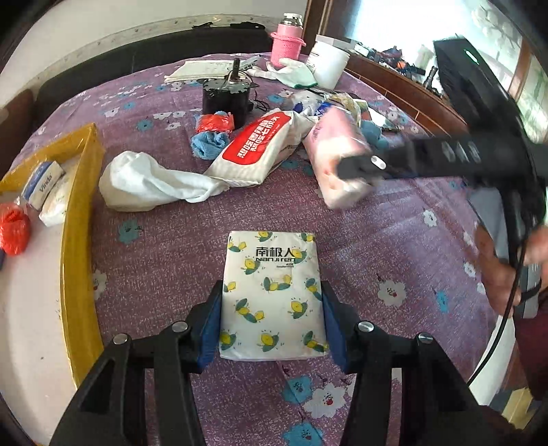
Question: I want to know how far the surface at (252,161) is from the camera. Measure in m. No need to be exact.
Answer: Around 0.16 m.

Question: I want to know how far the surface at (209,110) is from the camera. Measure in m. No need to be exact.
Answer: Around 0.21 m.

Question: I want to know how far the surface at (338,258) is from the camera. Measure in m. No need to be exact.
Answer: Around 0.15 m.

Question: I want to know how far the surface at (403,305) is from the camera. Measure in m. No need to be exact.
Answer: Around 0.13 m.

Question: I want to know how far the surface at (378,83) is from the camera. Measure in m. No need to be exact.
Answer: Around 0.79 m.

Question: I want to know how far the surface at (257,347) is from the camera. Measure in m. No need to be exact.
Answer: Around 0.10 m.

